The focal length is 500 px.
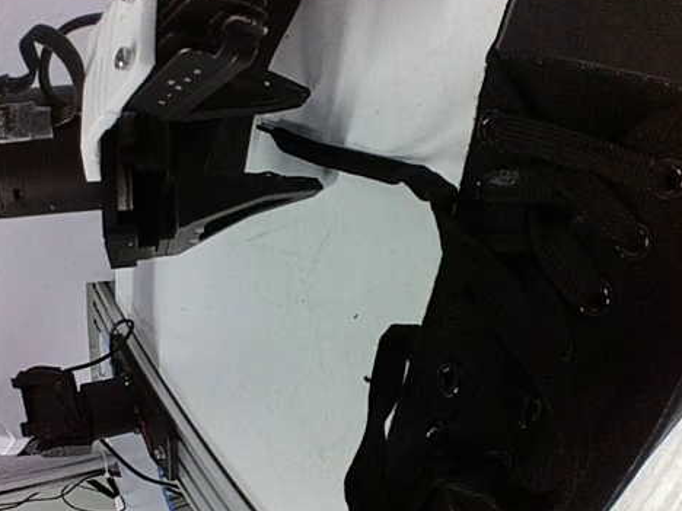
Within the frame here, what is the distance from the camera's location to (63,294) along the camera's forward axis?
0.606m

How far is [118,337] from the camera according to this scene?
56.0 cm

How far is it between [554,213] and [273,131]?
206 millimetres

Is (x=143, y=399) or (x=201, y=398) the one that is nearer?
(x=201, y=398)

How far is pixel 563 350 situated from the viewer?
108 millimetres

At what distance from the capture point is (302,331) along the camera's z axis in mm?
276

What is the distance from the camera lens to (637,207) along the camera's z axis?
0.098 metres

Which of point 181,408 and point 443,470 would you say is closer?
point 443,470

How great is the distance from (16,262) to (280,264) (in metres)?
0.459

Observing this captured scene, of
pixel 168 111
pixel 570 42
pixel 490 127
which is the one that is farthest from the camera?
pixel 168 111

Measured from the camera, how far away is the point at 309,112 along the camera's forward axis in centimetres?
25.8

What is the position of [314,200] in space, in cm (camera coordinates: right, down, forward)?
(-1.4, -2.9, 25.9)

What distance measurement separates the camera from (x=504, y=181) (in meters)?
0.115

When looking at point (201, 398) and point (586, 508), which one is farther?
point (201, 398)

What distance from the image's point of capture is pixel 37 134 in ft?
0.557

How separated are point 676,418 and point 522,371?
1.86 inches

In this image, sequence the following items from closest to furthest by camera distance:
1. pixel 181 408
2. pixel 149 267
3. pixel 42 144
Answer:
1. pixel 42 144
2. pixel 181 408
3. pixel 149 267

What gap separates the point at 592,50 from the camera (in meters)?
0.097

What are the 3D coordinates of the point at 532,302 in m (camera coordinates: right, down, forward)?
(0.043, 0.010, 0.107)

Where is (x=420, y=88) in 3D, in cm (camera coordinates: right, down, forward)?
(3.2, -6.9, 19.7)

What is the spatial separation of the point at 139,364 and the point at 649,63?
54.8cm

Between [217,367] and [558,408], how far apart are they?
0.311 meters

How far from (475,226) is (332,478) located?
0.198 metres
